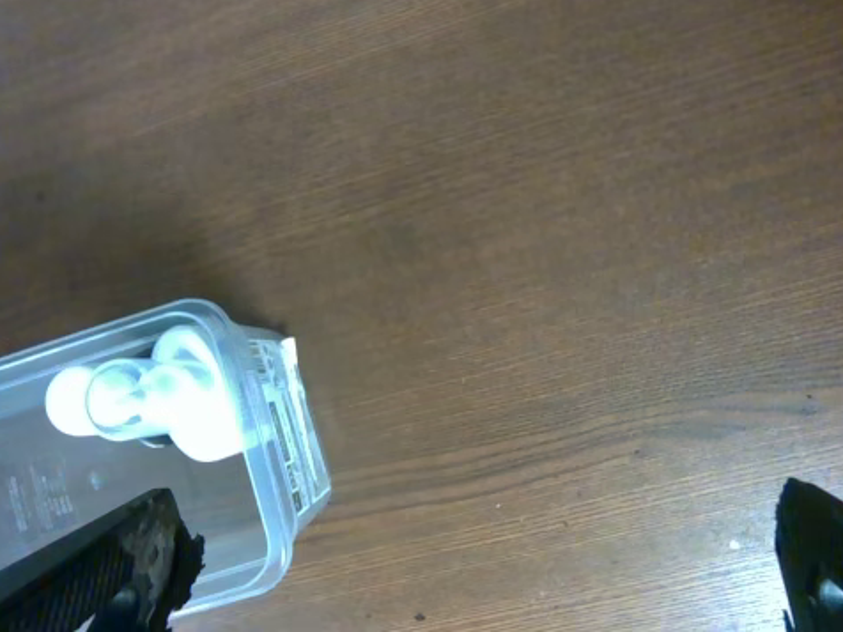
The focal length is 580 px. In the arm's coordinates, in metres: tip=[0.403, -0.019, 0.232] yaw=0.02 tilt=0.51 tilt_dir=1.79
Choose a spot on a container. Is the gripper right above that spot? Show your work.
Container: pixel (4, 482)
Spot straight below the gripper: (503, 401)
Gap right in the image ≈ -0.321 m
Gap up in the image ≈ -0.059 m
Image right, in the arm's axes = (cos(yaw), sin(yaw)) = (cos(0.02), sin(0.02)) = (1.000, 0.020)
Image up, in the arm's axes = (-sin(yaw), cos(yaw)) = (-0.020, 1.000)
Move = gap right × image right + gap up × image up = -0.321 × (1.000, 0.020) + (-0.059) × (-0.020, 1.000) = (-0.320, -0.065) m
Goal = tip + move = (0.403, -0.019) + (-0.320, -0.065) = (0.083, -0.084) m
Distance to move = √((-0.320)² + (-0.065)²) = 0.327 m
Lined up (within 0.02 m)? 0.327 ≥ 0.02, so no
